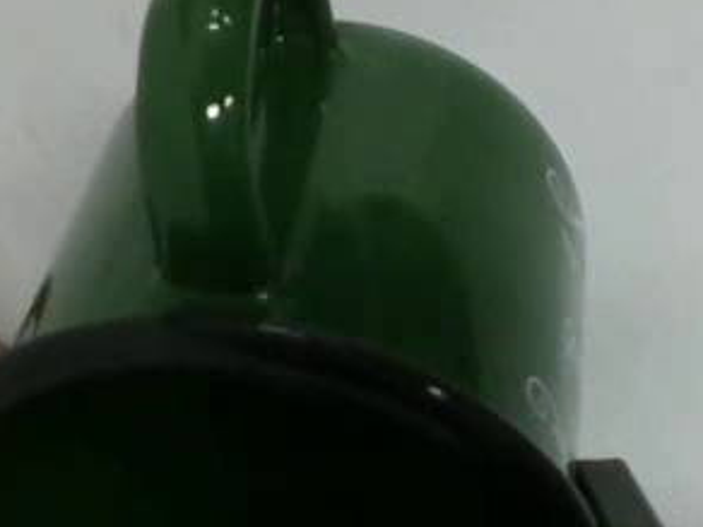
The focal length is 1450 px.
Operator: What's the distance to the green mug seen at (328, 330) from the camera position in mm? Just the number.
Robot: 152
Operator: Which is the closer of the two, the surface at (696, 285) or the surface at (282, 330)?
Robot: surface at (282, 330)
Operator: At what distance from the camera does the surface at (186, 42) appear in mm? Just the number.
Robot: 151
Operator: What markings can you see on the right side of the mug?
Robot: Pale, curly swirls
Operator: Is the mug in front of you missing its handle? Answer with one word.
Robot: No
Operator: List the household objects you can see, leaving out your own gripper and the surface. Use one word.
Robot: Mug
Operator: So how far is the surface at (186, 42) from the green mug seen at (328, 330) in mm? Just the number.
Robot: 33
